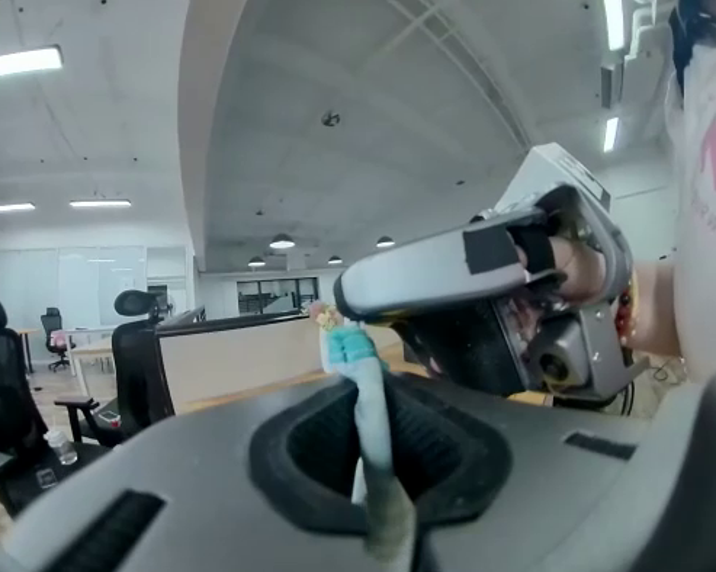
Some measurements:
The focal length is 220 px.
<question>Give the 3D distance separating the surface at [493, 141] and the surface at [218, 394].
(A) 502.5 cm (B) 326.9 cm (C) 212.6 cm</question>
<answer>(A) 502.5 cm</answer>
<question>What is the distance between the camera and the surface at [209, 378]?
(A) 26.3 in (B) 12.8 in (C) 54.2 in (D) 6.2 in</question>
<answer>(A) 26.3 in</answer>
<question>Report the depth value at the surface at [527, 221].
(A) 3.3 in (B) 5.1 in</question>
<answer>(A) 3.3 in</answer>
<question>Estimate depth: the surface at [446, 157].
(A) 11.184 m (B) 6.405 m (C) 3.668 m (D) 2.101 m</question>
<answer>(C) 3.668 m</answer>
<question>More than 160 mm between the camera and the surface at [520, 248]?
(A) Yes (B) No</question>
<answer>(B) No</answer>
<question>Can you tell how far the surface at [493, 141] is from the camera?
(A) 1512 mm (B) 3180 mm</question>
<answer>(B) 3180 mm</answer>
